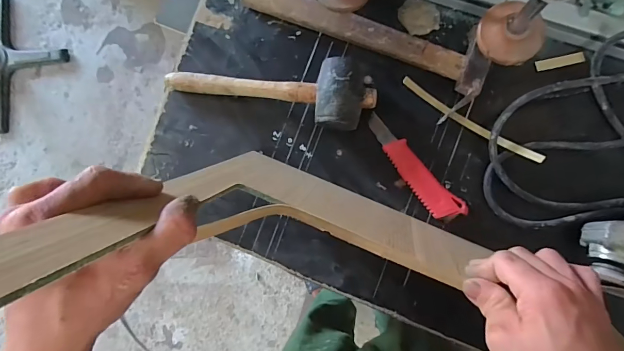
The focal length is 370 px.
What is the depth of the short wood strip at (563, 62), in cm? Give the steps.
Edges: (535, 67), (584, 56)
Real size ≈ 6.4 cm
Size in pixels = sqrt((584 - 535)^2 + (67 - 56)^2) = 50 px
Distance = focal length * real size / size in pixels = 370 * 6.4 / 50 = 47.4 cm
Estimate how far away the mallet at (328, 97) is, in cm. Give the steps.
Edges: (165, 75), (359, 121)
Real size ≈ 25.8 cm
Size in pixels = sqrt((359 - 165)^2 + (121 - 75)^2) = 199 px
Distance = focal length * real size / size in pixels = 370 * 25.8 / 199 = 48.0 cm
